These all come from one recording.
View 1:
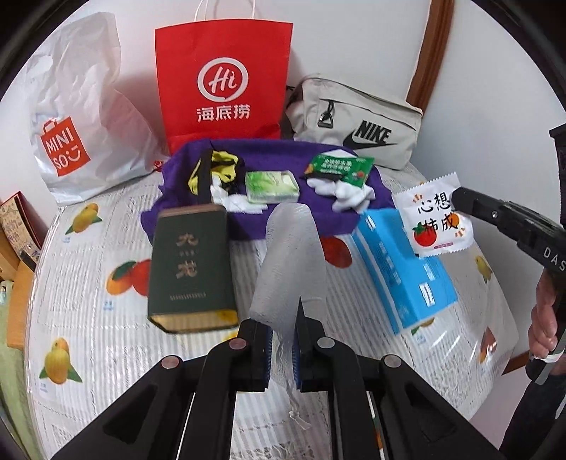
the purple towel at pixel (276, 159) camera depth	39 cm
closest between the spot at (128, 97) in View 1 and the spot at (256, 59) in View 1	the spot at (256, 59) in View 1
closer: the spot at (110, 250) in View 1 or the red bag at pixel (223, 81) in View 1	the spot at (110, 250) in View 1
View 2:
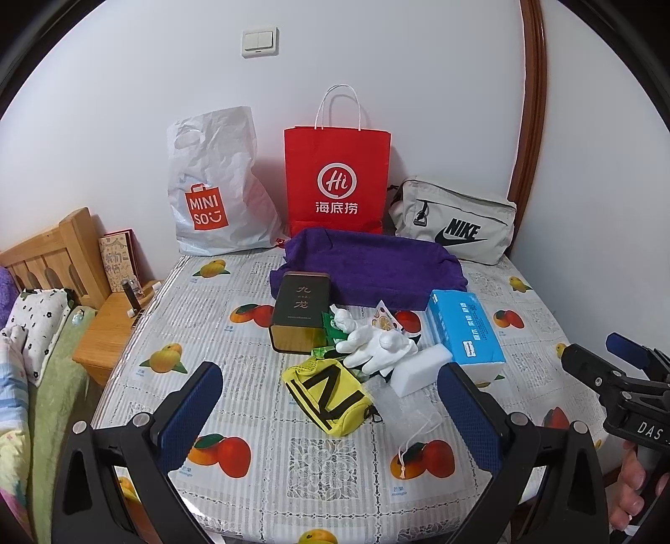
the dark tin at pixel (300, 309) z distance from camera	35 cm
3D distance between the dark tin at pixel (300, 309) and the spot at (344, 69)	59 cm
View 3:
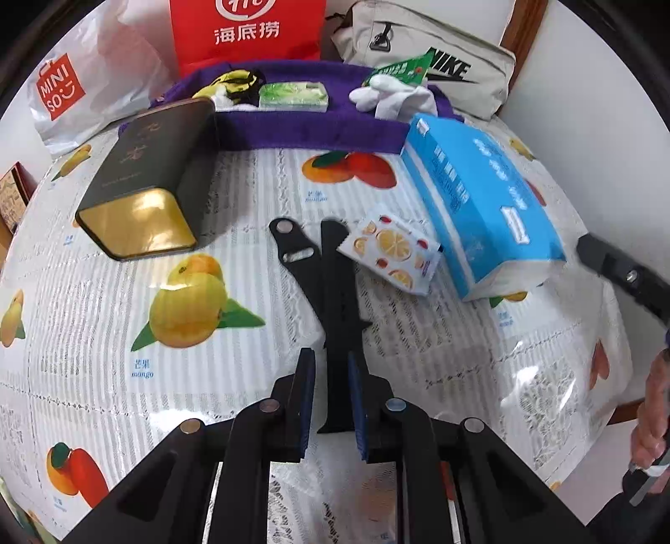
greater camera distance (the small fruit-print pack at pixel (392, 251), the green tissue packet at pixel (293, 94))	the green tissue packet
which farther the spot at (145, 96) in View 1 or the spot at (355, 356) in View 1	the spot at (145, 96) in View 1
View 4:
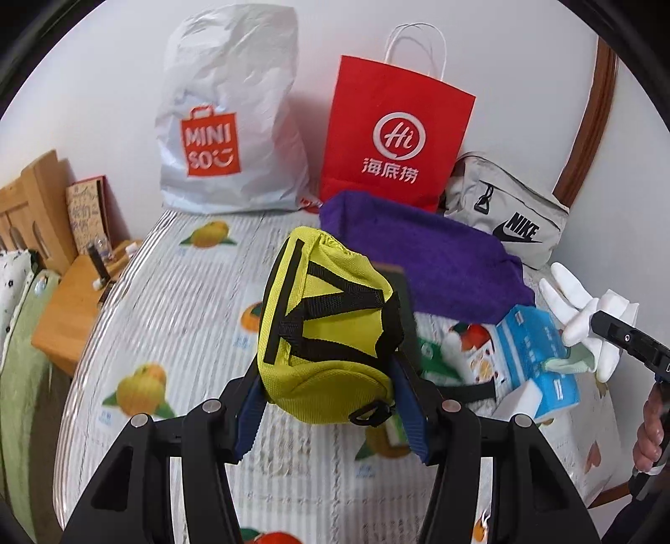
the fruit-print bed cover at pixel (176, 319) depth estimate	25 cm
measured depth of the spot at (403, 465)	19 cm
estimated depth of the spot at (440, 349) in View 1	21 cm
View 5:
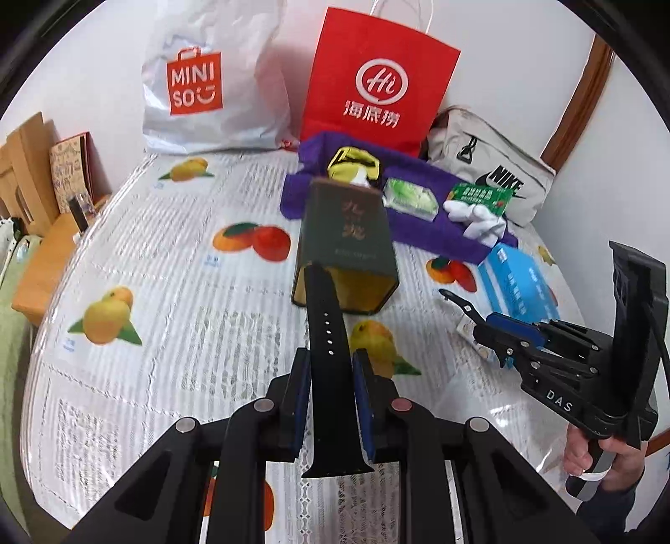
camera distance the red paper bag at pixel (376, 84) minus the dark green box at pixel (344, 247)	12 cm
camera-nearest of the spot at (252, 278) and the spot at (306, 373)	the spot at (306, 373)
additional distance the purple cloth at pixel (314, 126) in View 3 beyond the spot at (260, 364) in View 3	6 cm
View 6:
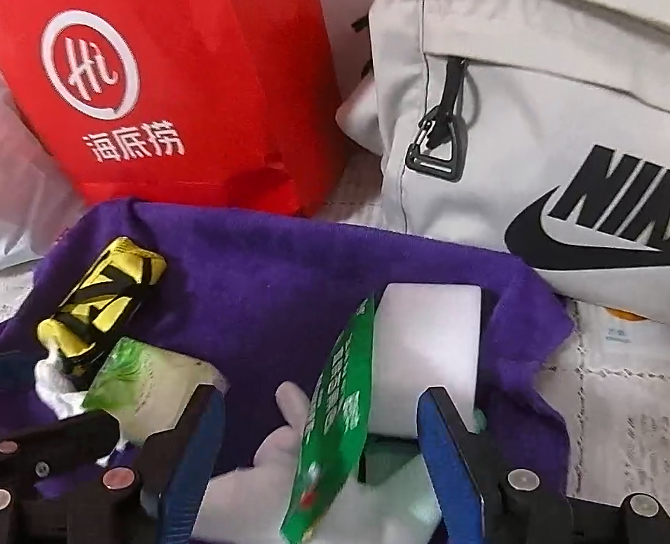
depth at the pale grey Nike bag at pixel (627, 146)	16 cm
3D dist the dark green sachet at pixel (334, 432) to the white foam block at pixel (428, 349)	7 cm
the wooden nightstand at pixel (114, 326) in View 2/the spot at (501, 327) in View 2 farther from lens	the wooden nightstand at pixel (114, 326) in View 2
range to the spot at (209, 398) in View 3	12 cm
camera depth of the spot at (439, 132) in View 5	42 cm
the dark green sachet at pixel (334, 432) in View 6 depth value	13 cm
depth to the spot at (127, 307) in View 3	13 cm
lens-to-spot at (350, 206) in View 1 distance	29 cm
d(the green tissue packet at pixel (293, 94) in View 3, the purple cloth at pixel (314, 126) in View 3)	7 cm
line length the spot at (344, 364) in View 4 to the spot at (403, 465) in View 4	17 cm
